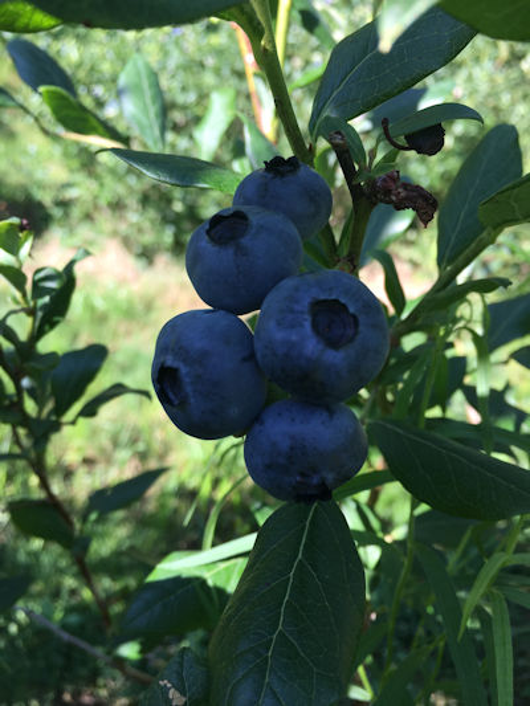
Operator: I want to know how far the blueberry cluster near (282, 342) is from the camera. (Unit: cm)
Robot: 12.5
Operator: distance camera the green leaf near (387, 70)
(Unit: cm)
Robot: 15.0
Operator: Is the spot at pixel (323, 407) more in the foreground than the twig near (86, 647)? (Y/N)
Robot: Y
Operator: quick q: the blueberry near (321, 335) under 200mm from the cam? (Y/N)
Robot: Y
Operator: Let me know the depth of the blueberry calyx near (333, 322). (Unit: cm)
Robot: 12.7
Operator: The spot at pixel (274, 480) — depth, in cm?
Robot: 13.4
